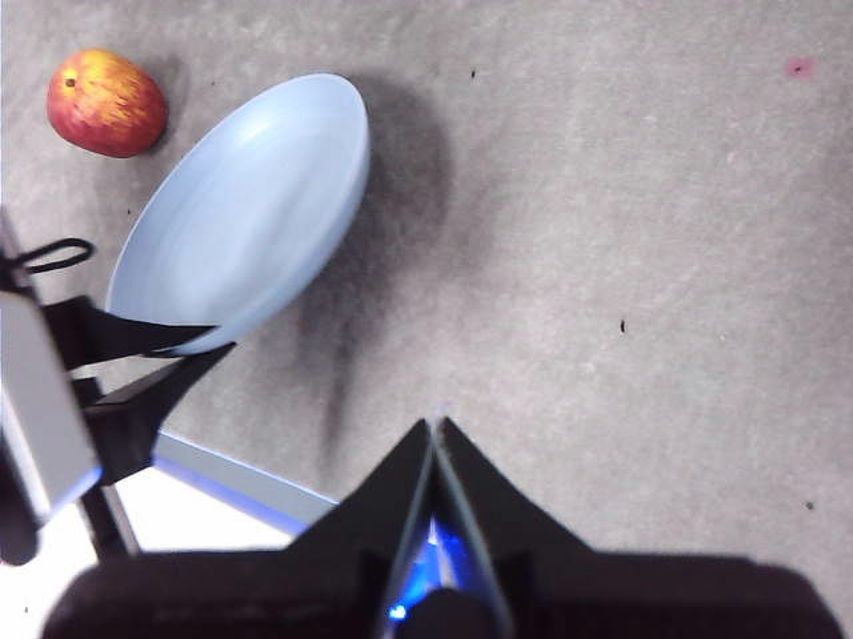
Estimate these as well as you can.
Operator: If the gripper moved left, as seen from its wrist camera, would that carry it toward the apple?
1: yes
2: no
Robot: 1
Operator: If the gripper moved a little to the left in this view, would it get closer to the apple?
1: yes
2: no
Robot: 1
